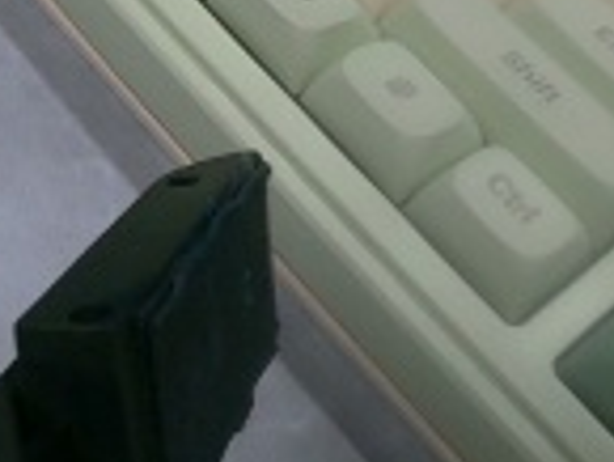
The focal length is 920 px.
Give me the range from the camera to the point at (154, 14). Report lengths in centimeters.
14.7 cm.
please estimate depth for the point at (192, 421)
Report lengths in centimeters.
7.9 cm.
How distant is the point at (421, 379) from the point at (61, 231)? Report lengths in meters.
0.059 m.
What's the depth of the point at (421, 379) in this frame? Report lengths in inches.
5.0 in.
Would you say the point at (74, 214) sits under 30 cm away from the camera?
Yes.
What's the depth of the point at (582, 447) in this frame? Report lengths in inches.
4.5 in.
